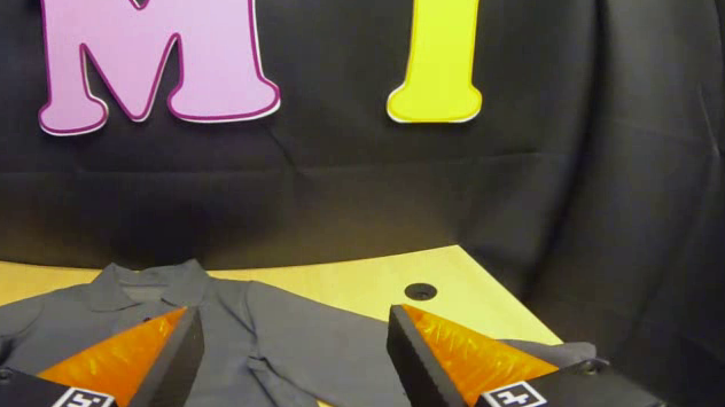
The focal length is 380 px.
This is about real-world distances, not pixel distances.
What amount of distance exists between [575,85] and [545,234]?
34.4 centimetres

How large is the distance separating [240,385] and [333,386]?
10.5 centimetres

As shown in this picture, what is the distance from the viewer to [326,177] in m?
0.56

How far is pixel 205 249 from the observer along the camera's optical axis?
0.60 m

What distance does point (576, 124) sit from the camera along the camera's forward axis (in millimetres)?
645

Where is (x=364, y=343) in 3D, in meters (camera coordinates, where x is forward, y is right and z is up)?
(0.460, 0.010, -0.211)

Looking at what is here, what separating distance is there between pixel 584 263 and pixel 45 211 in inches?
40.12

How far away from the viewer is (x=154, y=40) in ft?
1.22

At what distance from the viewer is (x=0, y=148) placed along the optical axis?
14.55 inches

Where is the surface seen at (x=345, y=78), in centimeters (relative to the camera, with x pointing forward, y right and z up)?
(48.5, -1.9, 19.6)

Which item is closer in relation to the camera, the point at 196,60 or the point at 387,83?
the point at 196,60

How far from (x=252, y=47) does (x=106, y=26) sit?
20.8cm

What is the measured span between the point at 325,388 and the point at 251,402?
8.5 cm

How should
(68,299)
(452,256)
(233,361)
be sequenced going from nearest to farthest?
(233,361) < (68,299) < (452,256)

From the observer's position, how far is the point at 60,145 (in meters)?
0.41

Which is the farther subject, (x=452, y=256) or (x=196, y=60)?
(x=452, y=256)

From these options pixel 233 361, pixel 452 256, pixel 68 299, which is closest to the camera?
pixel 233 361

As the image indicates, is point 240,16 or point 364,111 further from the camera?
point 364,111

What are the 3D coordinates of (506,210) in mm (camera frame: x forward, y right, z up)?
(700, 289, -23)

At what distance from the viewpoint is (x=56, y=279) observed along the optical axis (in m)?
0.53

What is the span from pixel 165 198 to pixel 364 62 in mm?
381

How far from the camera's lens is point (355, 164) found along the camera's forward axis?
1.842 ft

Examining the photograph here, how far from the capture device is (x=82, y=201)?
0.48 metres
